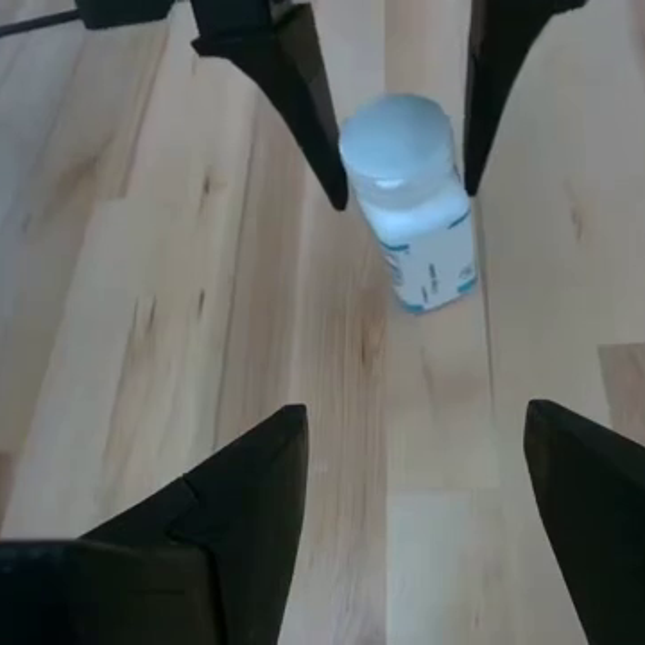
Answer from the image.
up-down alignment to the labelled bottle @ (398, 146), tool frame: 1.8 inches up.
